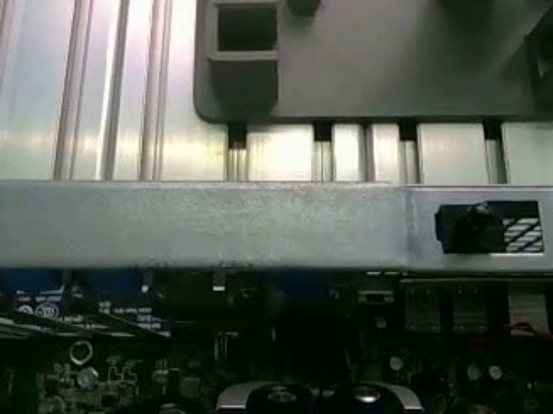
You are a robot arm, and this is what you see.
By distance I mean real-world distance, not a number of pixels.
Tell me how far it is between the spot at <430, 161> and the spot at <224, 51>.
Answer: Just about 10.7 cm.
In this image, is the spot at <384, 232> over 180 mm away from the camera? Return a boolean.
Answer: false
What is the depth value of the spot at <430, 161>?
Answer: It's roughly 30.6 cm from the lens.
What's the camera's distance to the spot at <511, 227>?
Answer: Looks like 12.6 cm.
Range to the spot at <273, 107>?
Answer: The camera is 30.7 cm from the spot at <273, 107>.
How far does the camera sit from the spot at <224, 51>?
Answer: About 29.4 cm.
